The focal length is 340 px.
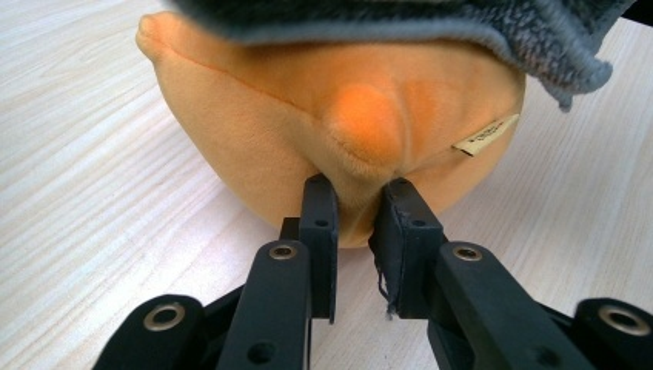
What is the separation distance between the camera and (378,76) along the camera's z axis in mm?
95

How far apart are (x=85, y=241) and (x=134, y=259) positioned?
27mm

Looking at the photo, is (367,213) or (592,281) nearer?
(367,213)

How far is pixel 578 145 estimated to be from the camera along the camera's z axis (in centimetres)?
19.5

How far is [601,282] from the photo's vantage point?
148mm

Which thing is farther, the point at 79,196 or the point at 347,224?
the point at 79,196

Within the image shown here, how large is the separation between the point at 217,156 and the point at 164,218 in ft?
0.198

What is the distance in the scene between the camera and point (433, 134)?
3.88 inches

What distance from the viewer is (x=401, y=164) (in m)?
0.086

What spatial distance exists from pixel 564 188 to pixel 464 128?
0.110 m

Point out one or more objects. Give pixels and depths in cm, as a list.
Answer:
- plush (339, 99): 9.5 cm
- towel (539, 39): 9.3 cm

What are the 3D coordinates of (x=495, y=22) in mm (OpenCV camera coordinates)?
(48, -46, 94)

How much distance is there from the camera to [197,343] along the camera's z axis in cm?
5.7

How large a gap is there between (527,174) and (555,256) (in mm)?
48

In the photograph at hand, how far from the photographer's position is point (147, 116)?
0.201 m

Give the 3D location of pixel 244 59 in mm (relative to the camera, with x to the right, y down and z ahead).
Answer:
(-26, -40, 105)

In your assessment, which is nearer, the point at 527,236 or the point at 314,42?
the point at 314,42

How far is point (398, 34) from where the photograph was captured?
0.302 feet
